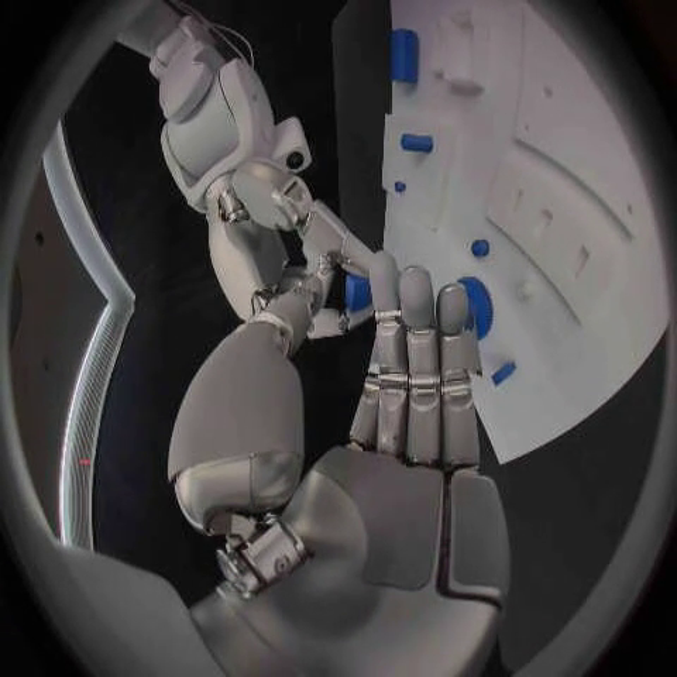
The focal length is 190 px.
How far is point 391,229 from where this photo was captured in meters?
0.339

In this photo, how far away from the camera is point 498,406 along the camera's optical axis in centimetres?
17.5

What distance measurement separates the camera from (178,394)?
65.2 cm

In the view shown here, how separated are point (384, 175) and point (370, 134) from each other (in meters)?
0.116

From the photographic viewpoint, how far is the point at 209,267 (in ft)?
3.501

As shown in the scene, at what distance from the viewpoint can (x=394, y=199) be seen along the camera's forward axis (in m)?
0.297

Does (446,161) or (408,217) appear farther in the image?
(408,217)

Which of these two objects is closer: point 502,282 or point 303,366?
point 502,282

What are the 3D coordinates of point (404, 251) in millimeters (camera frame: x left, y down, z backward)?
(-110, -126, -321)

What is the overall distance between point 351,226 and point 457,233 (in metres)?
0.452

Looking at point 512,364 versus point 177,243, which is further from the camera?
point 177,243

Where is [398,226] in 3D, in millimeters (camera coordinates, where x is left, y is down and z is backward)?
(-100, -161, -312)

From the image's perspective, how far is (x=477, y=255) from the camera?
155 mm

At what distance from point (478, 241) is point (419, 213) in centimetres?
11.1

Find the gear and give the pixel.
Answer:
(474, 305)

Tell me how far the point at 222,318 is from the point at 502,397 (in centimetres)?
104.0

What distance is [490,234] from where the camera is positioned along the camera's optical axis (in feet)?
0.473

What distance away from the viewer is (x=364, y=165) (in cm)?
37.6
